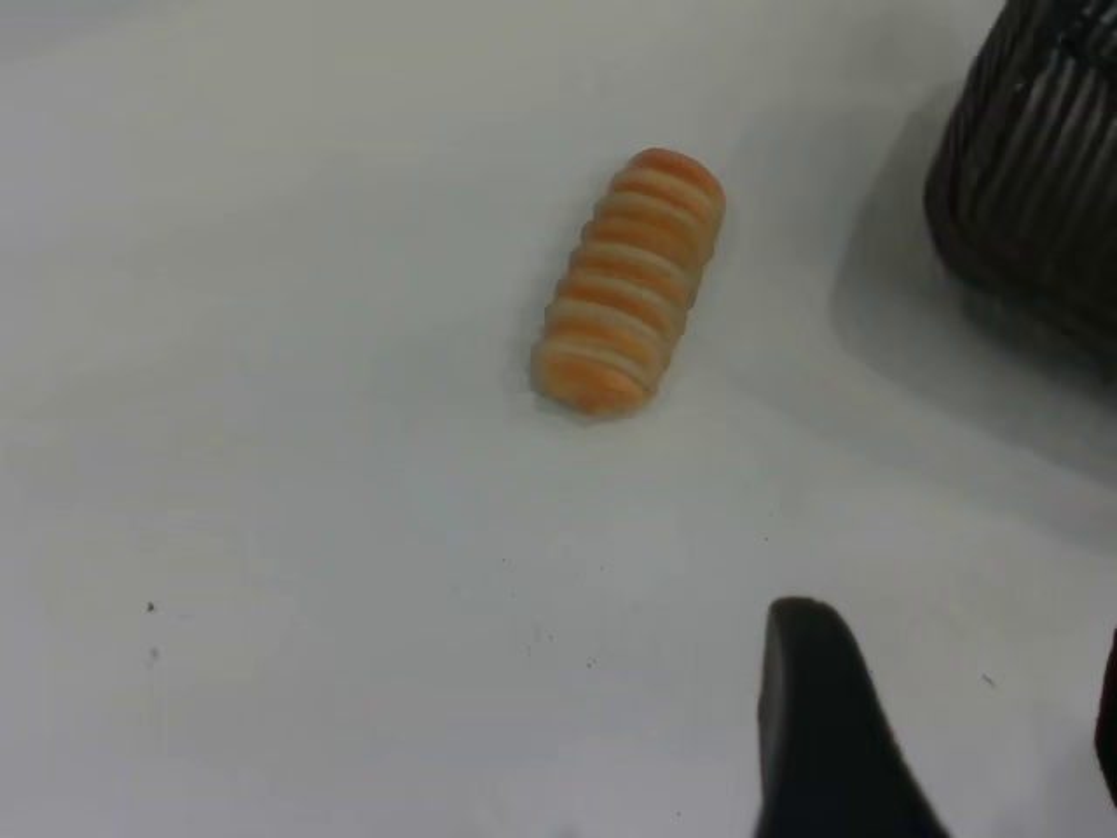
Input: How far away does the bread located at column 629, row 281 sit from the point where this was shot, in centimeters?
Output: 50.5
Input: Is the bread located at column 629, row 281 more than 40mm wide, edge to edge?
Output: Yes.
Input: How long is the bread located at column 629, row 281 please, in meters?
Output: 0.141
